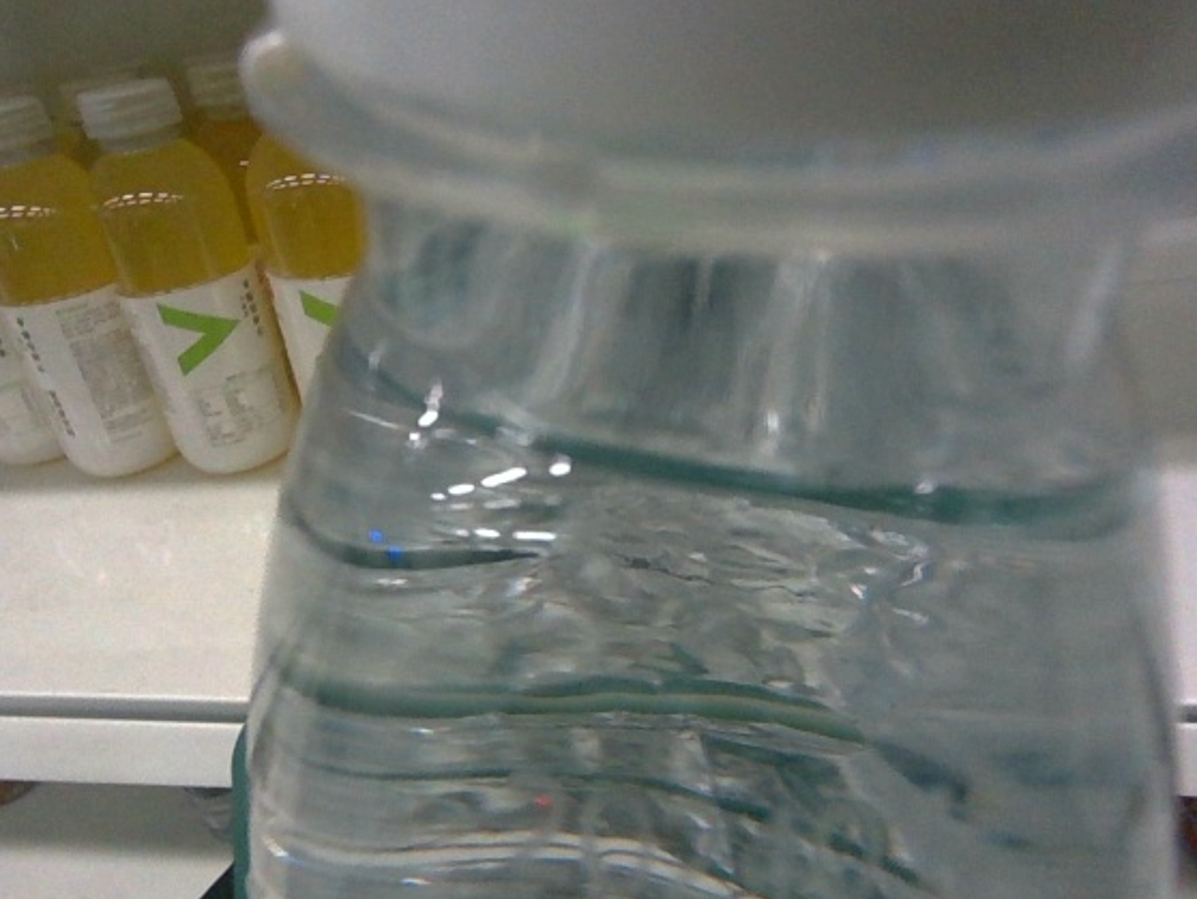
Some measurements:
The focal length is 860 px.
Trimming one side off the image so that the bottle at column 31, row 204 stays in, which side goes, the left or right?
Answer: right
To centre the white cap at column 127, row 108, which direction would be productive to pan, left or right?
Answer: left
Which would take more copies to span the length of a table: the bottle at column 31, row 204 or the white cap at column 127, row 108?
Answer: the white cap
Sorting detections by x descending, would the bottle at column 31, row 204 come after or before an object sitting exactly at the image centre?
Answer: after
